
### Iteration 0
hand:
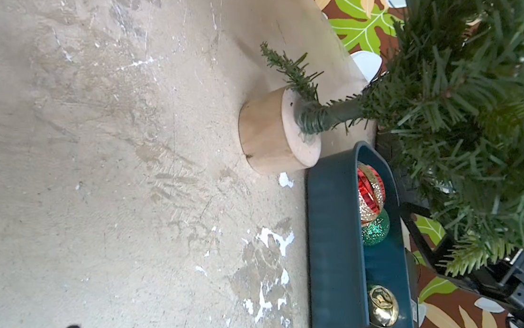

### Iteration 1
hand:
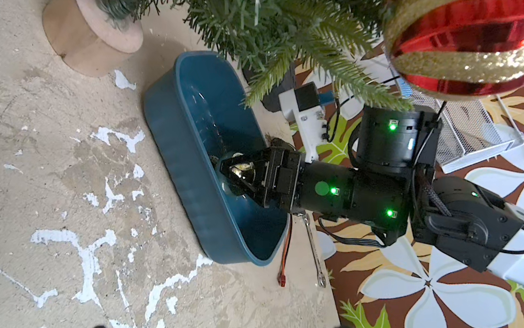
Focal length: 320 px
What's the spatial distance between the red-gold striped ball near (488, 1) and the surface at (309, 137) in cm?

Roughly 26.5 cm

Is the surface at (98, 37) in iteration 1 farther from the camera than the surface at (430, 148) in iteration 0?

Yes

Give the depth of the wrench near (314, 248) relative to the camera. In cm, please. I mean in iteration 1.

Roughly 71.4 cm

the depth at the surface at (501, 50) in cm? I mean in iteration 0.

Roughly 14.8 cm

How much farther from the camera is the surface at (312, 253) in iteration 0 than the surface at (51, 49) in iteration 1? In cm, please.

10.4 cm

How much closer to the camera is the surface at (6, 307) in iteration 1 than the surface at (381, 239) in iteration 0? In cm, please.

27.3 cm

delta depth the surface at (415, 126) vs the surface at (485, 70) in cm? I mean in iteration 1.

Roughly 17.4 cm

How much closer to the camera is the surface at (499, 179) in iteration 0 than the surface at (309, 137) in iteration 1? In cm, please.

21.9 cm

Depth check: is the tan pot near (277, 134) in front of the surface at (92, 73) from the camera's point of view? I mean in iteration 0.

No

